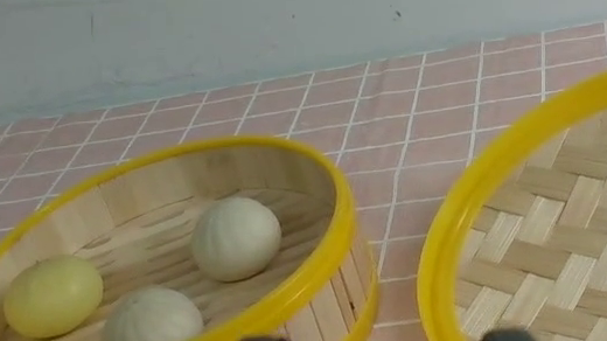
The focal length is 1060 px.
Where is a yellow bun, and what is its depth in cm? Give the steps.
Pixel: (53, 296)
Opposite edges: (9, 322), (97, 272)
Size in pixels = √((97 - 9)² + (322 - 272)²) = 101 px
Physical size ≈ 5.5 cm
Distance from the camera = focal length · physical size / size in pixels = 1060 · 5.5 / 101 = 57.7 cm
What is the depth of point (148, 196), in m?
0.70
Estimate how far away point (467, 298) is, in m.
0.56
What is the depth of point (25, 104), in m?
0.96
